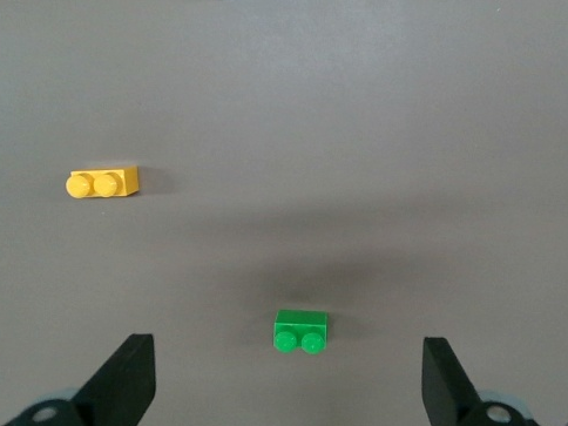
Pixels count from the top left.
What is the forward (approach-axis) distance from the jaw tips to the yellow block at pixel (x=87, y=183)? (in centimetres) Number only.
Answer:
34.6
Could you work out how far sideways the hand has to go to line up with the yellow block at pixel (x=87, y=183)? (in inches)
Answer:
9.9 to the left
